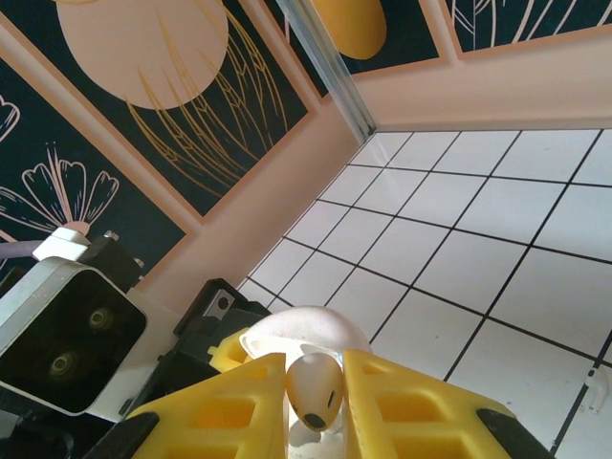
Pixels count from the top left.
### Which of these is closer to the viewer: the surface at (387, 113) or the surface at (442, 61)?
The surface at (442, 61).

### Which of these is closer to the viewer: the surface at (38, 69) or the surface at (343, 17)?
The surface at (38, 69).

### Which of these is closer to the viewer: the surface at (410, 43) or the surface at (565, 55)?
The surface at (565, 55).

